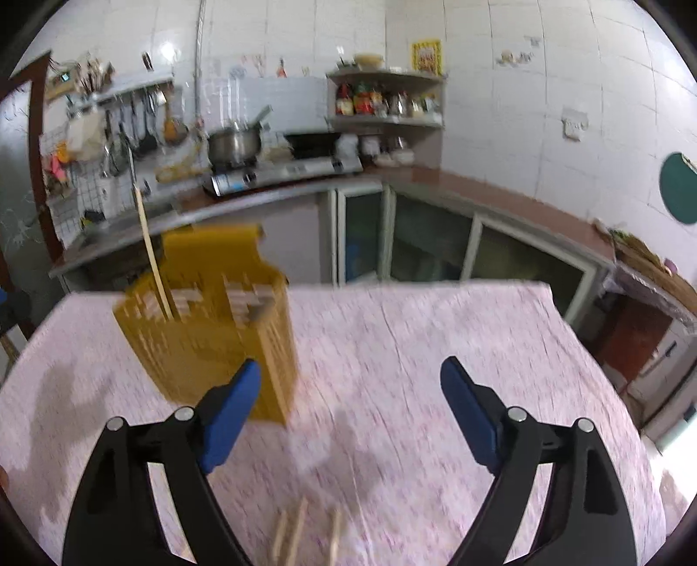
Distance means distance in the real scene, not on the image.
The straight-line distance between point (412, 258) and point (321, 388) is 119.2 centimetres.
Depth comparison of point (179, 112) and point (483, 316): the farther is point (179, 112).
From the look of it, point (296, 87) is 127.2 centimetres from the camera.
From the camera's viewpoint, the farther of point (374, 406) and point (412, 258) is point (412, 258).
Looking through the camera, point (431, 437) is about 21.5 centimetres away.
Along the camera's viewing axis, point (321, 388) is 26.9 centimetres out.
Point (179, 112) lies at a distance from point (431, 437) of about 152.0 centimetres.
